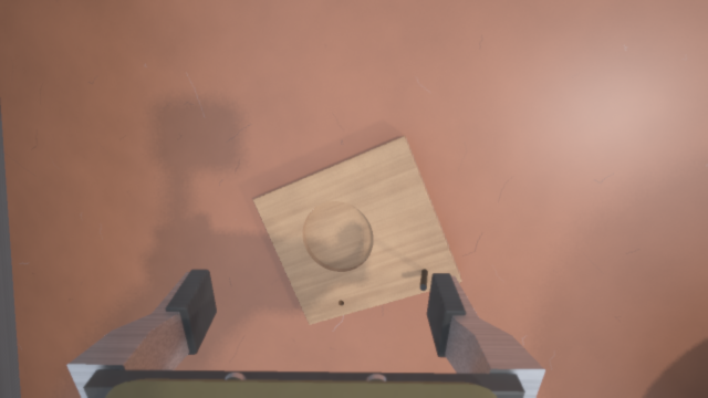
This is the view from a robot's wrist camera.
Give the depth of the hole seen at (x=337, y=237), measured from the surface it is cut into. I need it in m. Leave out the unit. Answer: 0.005
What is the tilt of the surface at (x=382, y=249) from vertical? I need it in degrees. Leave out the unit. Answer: 90
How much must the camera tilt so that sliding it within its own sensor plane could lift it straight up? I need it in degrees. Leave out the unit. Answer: 72
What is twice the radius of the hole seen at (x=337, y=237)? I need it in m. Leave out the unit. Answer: 0.049
